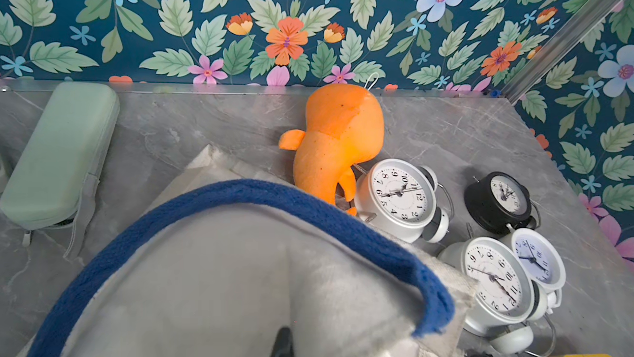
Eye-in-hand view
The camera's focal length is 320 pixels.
how long is the green case @ column 59, row 154
(in cm)
around 17.2 cm
what is distance of the green case @ column 59, row 154 to the camera
(in cm)
About 35.1 cm from the camera.
